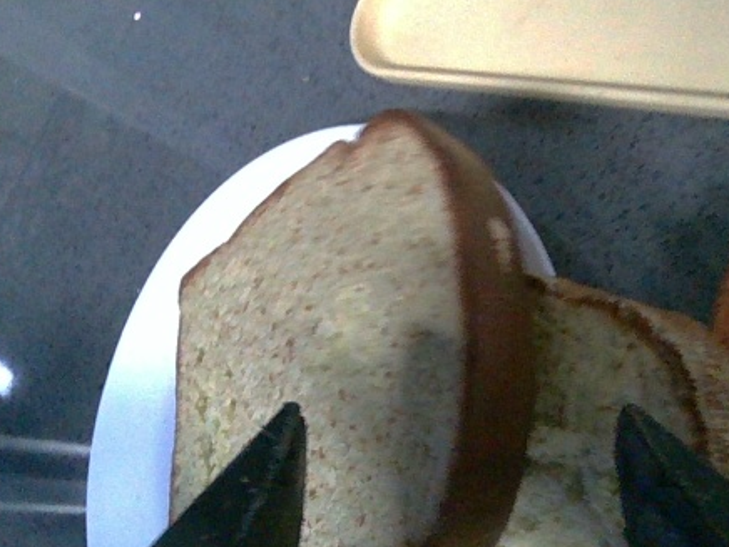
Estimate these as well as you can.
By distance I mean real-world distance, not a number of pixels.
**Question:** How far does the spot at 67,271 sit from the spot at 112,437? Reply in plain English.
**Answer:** Estimated: 14.4 centimeters.

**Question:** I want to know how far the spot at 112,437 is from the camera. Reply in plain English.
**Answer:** It's roughly 28.5 centimeters from the lens.

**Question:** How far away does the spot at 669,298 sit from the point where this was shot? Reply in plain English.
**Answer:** Maybe 17.2 centimeters.

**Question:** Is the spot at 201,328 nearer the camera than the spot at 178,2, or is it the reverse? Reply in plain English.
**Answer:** Looks like the spot at 201,328.

